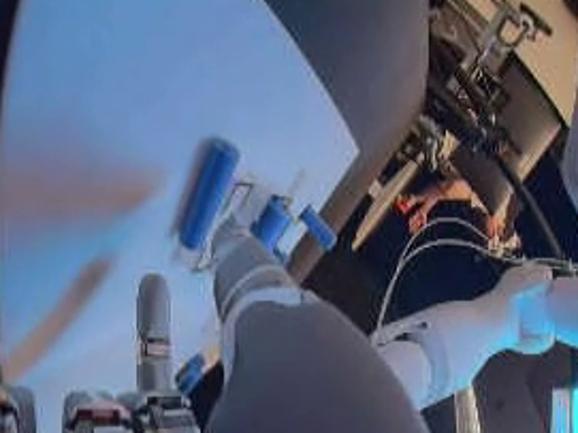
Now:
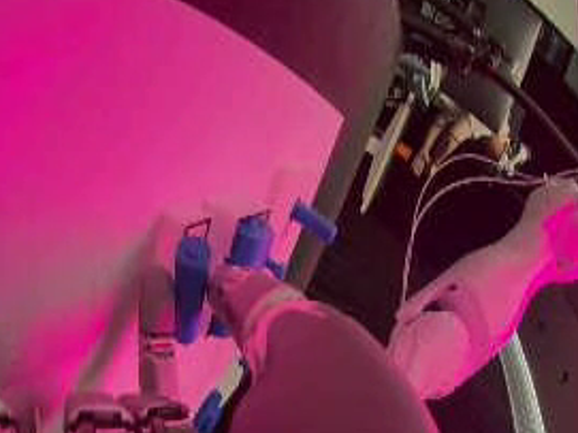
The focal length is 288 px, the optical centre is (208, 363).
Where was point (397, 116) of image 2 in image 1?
[404, 170]
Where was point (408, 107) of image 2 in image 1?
[416, 165]
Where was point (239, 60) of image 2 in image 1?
[301, 72]
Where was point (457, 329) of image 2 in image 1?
[422, 362]
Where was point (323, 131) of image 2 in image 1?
[341, 154]
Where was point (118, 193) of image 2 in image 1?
[202, 128]
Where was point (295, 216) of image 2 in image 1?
[303, 218]
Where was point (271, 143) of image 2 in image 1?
[303, 146]
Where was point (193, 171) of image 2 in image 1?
[248, 140]
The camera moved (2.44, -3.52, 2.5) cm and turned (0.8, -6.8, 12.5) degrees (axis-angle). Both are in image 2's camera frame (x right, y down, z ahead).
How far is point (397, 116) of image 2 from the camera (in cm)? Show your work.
Match in image 1: (404, 170)
Lens distortion: too large to triangulate
Depth by eye ≈ 107.3 cm
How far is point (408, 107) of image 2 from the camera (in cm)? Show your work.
Match in image 1: (416, 165)
Lens distortion: too large to triangulate
Depth by eye ≈ 98.6 cm
